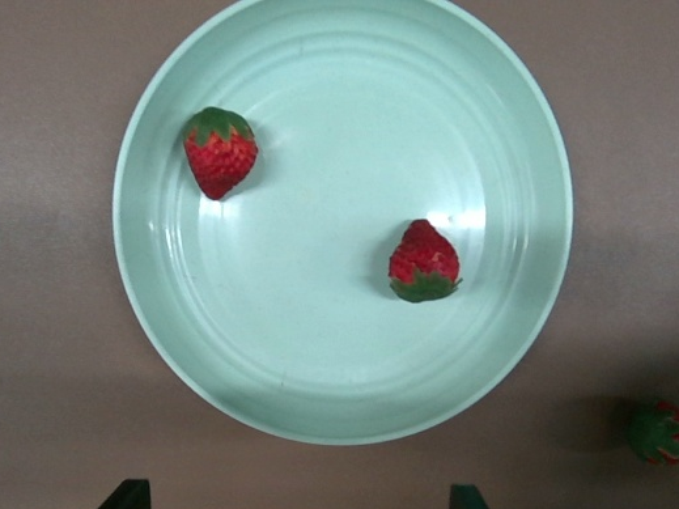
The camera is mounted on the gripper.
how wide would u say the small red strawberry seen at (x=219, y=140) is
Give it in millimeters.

29 millimetres

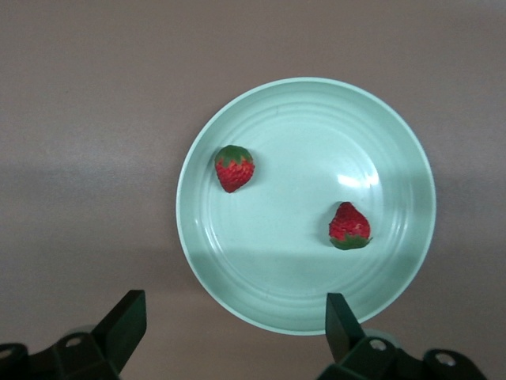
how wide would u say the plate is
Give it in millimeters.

196 millimetres

